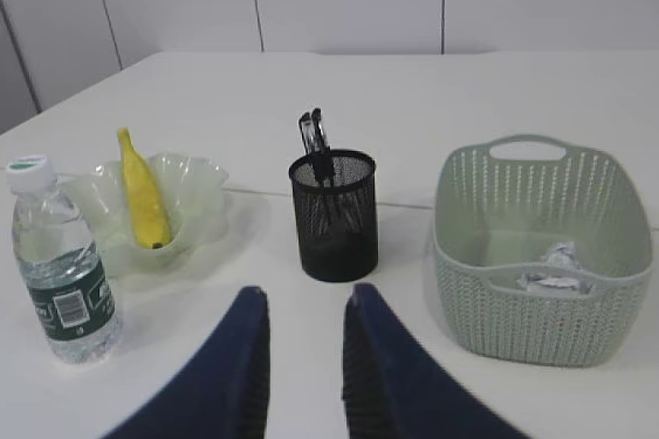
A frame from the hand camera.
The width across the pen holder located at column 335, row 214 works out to 7.6 centimetres.
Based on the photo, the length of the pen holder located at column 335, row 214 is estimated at 13.0 centimetres.
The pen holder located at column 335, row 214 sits 51.8 centimetres from the camera.
